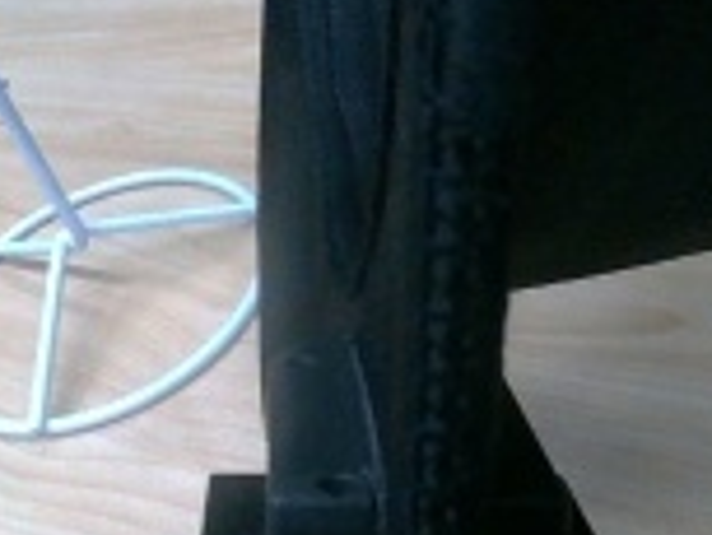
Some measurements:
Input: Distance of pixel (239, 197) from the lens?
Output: Approximately 385 millimetres.
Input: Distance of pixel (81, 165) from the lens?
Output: Approximately 444 millimetres.
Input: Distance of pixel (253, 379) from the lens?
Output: Approximately 313 millimetres.
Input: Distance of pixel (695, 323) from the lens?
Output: Approximately 287 millimetres.
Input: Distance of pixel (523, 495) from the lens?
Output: Approximately 81 millimetres.
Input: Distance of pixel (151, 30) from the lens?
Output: Approximately 529 millimetres.
